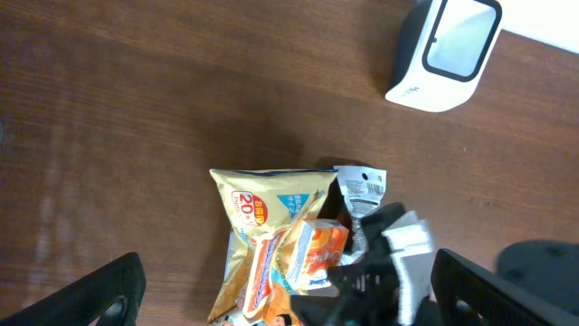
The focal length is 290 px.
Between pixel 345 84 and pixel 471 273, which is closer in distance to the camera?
pixel 471 273

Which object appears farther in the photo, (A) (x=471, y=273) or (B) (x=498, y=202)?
(B) (x=498, y=202)

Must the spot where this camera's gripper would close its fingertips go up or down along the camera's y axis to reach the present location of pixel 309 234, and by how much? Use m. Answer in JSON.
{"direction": "down", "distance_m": 0.039}

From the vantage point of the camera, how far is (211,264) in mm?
338

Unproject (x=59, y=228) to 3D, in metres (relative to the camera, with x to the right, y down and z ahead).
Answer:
(-0.243, 0.068, 0.305)

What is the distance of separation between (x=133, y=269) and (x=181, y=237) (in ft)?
0.849

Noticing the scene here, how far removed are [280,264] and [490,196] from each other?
12.66 inches

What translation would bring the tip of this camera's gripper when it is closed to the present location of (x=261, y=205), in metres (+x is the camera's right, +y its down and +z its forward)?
(-0.027, 0.005, 0.182)

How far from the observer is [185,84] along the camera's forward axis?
0.330 meters

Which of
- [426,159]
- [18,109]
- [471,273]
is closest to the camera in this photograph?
[471,273]

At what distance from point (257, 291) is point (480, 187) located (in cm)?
34.0

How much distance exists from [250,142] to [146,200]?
0.432 ft

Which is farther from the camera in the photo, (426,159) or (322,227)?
(426,159)

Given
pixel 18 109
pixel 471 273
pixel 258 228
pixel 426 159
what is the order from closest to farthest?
pixel 471 273, pixel 258 228, pixel 18 109, pixel 426 159

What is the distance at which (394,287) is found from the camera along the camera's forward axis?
0.227 meters

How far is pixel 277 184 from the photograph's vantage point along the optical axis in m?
0.289

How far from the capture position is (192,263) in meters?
0.333

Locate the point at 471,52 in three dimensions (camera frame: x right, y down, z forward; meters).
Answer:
(0.201, -0.123, 0.323)

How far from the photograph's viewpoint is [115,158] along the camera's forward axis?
316mm

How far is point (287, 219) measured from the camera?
0.285m

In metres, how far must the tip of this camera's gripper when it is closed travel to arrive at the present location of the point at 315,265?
0.230

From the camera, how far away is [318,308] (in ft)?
0.797

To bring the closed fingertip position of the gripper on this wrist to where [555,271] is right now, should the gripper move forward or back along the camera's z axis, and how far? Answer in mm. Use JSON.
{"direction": "forward", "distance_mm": 50}

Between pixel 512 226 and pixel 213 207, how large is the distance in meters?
0.425

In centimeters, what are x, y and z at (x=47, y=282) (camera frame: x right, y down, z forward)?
(-25.3, 12.3, 30.3)

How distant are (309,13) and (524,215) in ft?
1.382

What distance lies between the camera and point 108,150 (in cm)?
31.4
